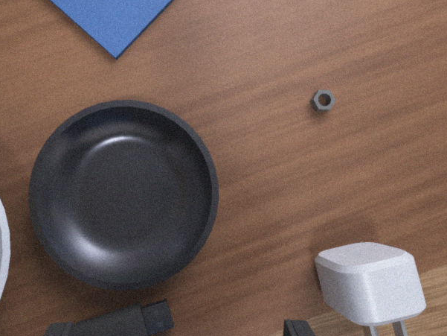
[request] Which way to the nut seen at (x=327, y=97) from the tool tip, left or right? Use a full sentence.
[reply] To center on the nut seen at (x=327, y=97), the arm must translate right.
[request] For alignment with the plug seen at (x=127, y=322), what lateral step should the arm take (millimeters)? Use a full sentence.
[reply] The off-center distance of the plug seen at (x=127, y=322) from the gripper centerline is 22 mm left.
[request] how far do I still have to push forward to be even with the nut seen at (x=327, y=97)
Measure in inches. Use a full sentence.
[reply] Ignoring sideways offset, the nut seen at (x=327, y=97) is ahead of the fingertips along the tool axis by 3 in.
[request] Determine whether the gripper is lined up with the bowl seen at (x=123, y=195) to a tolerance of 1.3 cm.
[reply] nope
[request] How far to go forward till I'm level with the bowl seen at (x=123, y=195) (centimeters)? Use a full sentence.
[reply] Along the gripper's pointing direction, the bowl seen at (x=123, y=195) lies ahead of the fingertips by 6 cm.
